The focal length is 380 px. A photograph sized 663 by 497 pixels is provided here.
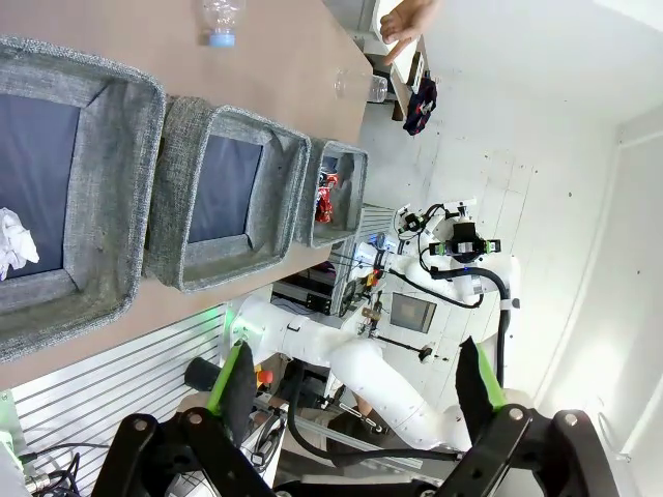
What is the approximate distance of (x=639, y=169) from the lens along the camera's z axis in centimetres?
268.8

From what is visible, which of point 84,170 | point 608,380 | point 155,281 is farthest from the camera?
point 608,380

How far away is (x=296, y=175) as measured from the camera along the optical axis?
62.5 cm

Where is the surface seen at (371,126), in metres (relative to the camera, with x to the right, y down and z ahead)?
(0.416, -1.424, 4.035)

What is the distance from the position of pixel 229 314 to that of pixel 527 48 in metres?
3.052

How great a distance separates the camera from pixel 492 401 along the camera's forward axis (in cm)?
10.6

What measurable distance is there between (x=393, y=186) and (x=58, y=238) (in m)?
3.905

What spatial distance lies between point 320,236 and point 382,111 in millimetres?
3528

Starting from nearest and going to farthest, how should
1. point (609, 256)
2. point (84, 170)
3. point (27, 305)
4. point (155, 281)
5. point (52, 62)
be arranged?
point (52, 62), point (27, 305), point (84, 170), point (155, 281), point (609, 256)

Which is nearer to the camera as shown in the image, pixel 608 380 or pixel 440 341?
pixel 608 380

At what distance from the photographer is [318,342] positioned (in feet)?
3.037

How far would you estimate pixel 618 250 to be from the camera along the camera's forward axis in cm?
283.8

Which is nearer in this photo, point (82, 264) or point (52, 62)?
point (52, 62)

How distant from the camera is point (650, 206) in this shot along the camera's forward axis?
2404 mm

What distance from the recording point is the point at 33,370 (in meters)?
0.291

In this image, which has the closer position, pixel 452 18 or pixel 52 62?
pixel 52 62

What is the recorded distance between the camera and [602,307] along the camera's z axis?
2889 mm

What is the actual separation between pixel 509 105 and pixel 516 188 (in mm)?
942

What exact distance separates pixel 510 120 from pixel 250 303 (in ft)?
12.229

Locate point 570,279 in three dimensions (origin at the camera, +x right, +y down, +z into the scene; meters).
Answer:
(2.521, 0.268, 3.465)

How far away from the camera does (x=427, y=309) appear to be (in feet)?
10.214

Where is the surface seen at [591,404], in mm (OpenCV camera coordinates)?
(2178, 1276, 2477)

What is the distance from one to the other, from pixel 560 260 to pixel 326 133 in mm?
3606
